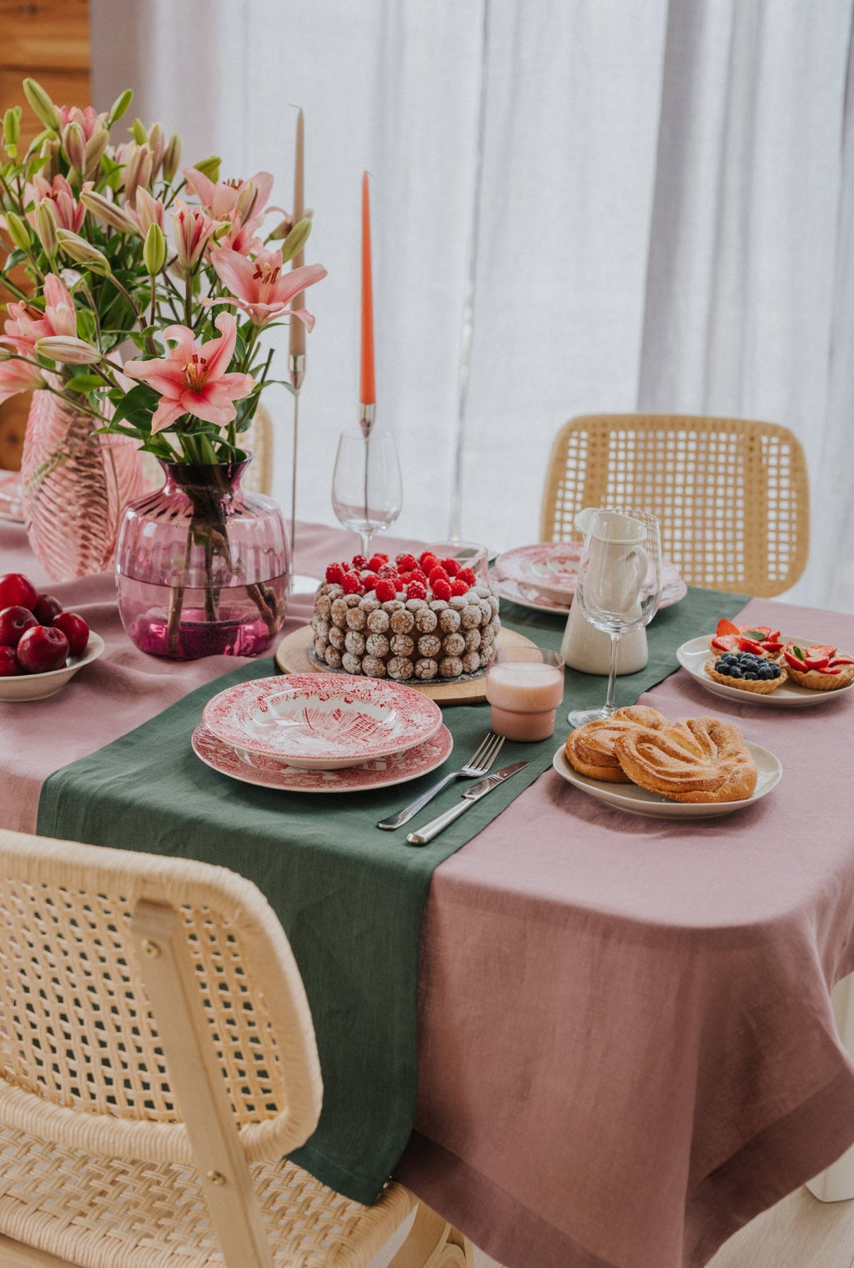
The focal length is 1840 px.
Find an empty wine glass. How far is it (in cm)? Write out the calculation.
Location: (617, 583)
Opposite edges: (596, 720), (630, 513)
Span in the image = sqrt((630 - 596)^2 + (720 - 513)^2) = 210 px
Actual span ≈ 21.6 cm
Depth = focal length * actual span / span in the image = 1840 * 21.6 / 210 = 189.3 cm
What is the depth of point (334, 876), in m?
1.64
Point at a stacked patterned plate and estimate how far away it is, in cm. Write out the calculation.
Location: (323, 732)
Opposite edges: (196, 732), (449, 734)
Span in the image = sqrt((449 - 196)^2 + (734 - 732)^2) = 253 px
Actual span ≈ 25.3 cm
Depth = focal length * actual span / span in the image = 1840 * 25.3 / 253 = 184.0 cm
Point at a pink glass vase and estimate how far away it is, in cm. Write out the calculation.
Location: (202, 566)
Opposite edges: (197, 657), (207, 467)
Span in the image = sqrt((207 - 197)^2 + (657 - 467)^2) = 190 px
Actual span ≈ 21.4 cm
Depth = focal length * actual span / span in the image = 1840 * 21.4 / 190 = 207.2 cm
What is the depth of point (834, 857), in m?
1.66
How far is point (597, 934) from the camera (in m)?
1.55
